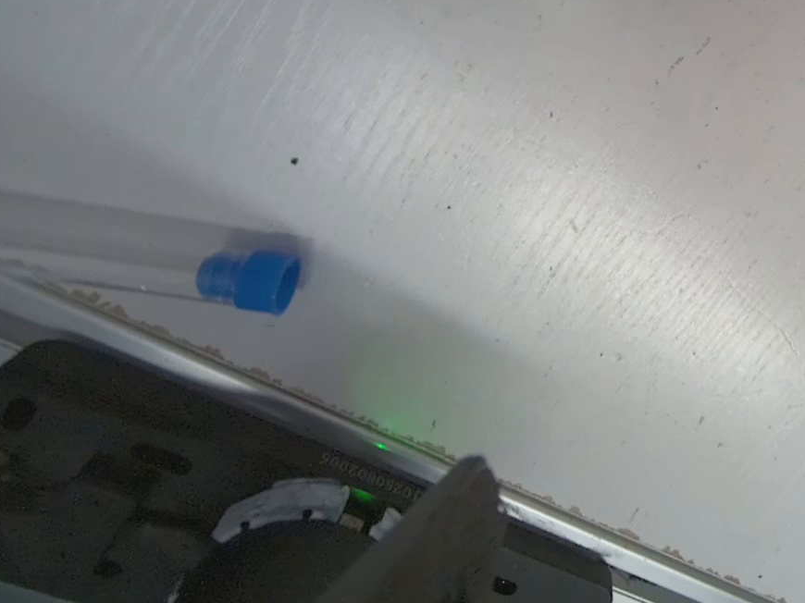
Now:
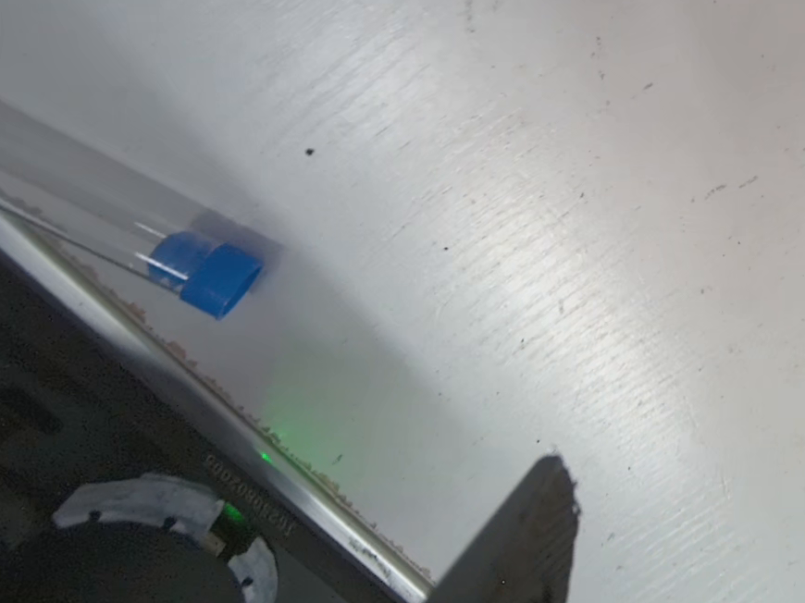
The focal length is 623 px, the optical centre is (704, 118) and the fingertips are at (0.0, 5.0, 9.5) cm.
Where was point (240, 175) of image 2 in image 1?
[246, 200]
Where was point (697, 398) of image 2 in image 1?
[732, 269]
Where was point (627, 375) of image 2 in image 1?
[659, 268]
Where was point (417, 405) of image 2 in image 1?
[482, 356]
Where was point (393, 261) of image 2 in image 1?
[408, 234]
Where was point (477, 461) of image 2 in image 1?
[554, 389]
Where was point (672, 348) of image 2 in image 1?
[691, 230]
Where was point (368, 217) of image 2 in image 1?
[370, 200]
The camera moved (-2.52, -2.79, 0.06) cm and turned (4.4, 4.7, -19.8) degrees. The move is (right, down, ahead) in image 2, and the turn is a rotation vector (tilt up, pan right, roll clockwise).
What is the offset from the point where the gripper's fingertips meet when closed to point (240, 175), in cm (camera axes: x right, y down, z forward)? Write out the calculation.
In image 1: (246, 200)
Lens distortion: small
Without the rotation = (246, 200) rotated by (-4.4, -4.7, 19.8) degrees = (152, 74)
Shift in y = 74 - 175 = -101 px
Pixels from centre = 74 - 118 = -44 px
Depth = (focal length * move down - pixels from centre * move ahead) / shift = (623 * (-2.79) - (-44) * 0.06) / (-101) = (-1738.17 - (-2.64)) / (-101) = -1735.53 / (-101) = 17.2 cm
Right of the camera ≈ -13.0 cm
Down from the camera ≈ 1.5 cm
From the fingertips = (right, down, depth) - fingertips = (-13.0, 1.5, 17.2) - (0.0, 5.0, 9.5) = (-13.0, -3.5, 7.7) cm
Between the fingers? no
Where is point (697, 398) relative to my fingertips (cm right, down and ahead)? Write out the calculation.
In image 1: (732, 269)
Lens distortion: small, but non-square pixels can throw off triangulation
Depth ≈ 22.0 cm
Right of the camera ≈ -0.3 cm
Down from the camera ≈ 9.2 cm
From the fingertips = (right, down, depth) - fingertips = (-0.3, 9.2, 22.0) - (0.0, 5.0, 9.5) = (-0.3, 4.2, 12.5) cm
Between the fingers? no
